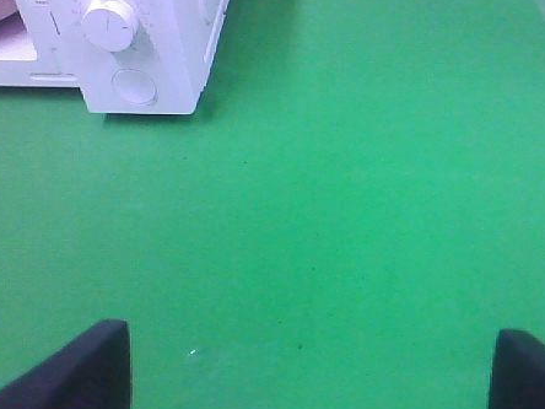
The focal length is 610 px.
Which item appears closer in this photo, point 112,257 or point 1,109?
point 112,257

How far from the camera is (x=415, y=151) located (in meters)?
0.499

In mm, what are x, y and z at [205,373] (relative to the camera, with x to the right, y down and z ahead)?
(-41, 104, 383)

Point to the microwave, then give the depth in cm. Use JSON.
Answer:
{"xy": [170, 7], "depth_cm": 45.3}

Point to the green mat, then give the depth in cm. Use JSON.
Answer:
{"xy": [416, 181], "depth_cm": 47.7}

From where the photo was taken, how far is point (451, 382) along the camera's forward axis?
1.203 ft

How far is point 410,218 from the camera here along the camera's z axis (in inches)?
17.83

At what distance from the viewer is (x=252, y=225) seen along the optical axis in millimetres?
458

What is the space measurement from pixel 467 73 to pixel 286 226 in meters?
0.245

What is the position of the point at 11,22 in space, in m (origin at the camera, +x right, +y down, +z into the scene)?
(-0.233, -0.163, 0.577)

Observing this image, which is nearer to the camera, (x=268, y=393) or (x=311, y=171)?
(x=268, y=393)

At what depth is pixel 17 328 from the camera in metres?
0.415

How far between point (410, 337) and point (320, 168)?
0.162m

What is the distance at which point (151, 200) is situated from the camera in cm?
48.2

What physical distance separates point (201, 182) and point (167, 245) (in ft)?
0.213

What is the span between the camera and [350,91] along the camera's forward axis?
555mm

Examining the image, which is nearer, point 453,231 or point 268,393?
point 268,393

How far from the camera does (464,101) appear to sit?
53.7 cm

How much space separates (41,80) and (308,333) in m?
0.313
